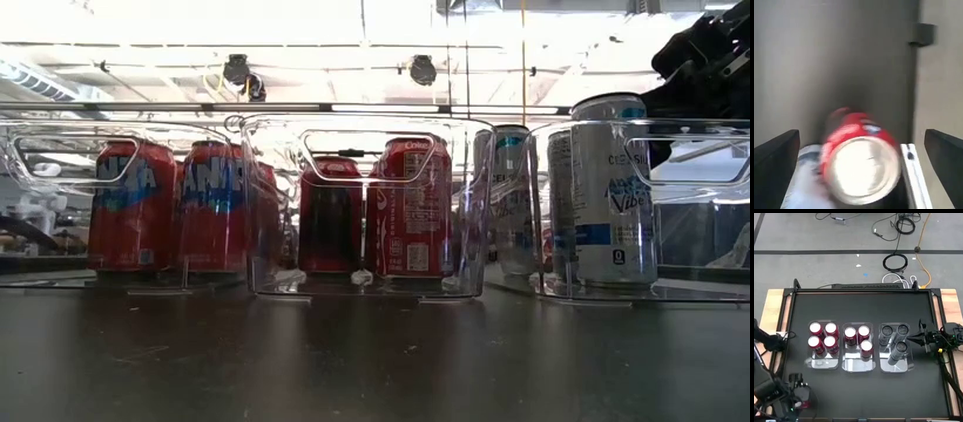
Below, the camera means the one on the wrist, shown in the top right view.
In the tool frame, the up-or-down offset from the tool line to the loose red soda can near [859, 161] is 0.031 m down.
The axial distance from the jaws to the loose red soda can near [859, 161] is 0.021 m.
